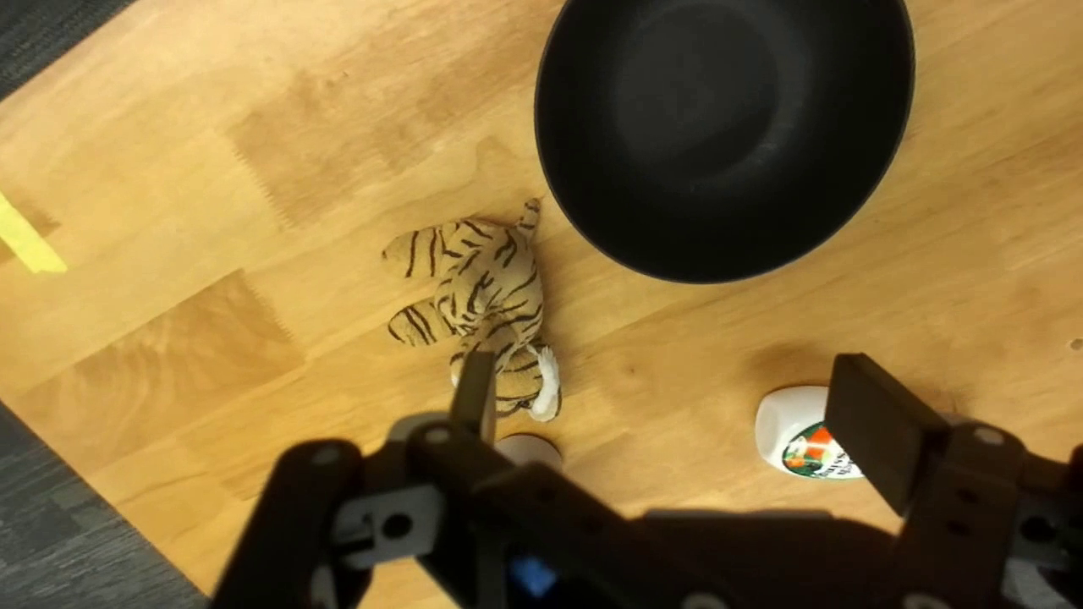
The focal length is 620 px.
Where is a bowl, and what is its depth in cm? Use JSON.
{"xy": [719, 144], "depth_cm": 35.4}
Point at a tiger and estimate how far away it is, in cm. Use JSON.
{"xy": [491, 283], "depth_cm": 31.7}
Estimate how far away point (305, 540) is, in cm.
8.7
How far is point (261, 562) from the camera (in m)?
0.083
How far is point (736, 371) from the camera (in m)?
0.421
